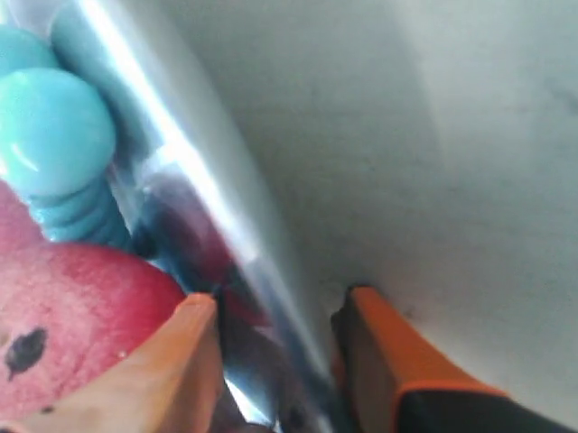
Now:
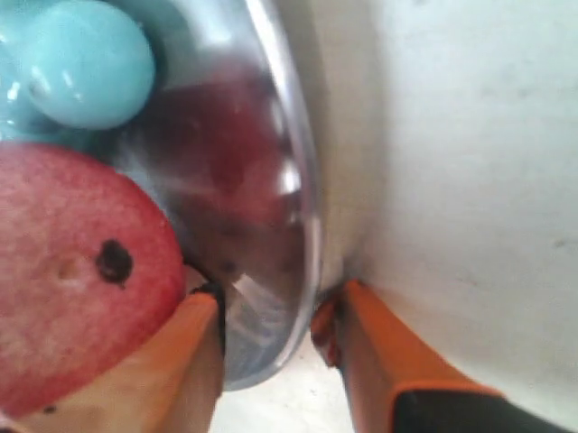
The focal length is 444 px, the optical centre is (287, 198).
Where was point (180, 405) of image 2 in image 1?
on the gripper
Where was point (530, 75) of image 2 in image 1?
out of view
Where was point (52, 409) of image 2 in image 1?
on the gripper
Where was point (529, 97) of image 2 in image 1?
out of view
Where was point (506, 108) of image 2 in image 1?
out of view
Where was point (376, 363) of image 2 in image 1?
on the gripper
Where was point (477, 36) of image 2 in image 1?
out of view
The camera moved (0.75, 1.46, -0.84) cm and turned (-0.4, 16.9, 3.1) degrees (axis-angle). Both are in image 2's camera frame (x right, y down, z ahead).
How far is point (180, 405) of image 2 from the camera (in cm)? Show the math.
Same point in image 1: it moves with the camera, so can't triangulate
Estimated depth: about 7.2 cm
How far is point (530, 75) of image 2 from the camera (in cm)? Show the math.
Same point in image 1: out of view, so can't triangulate
Estimated depth: about 7.0 cm
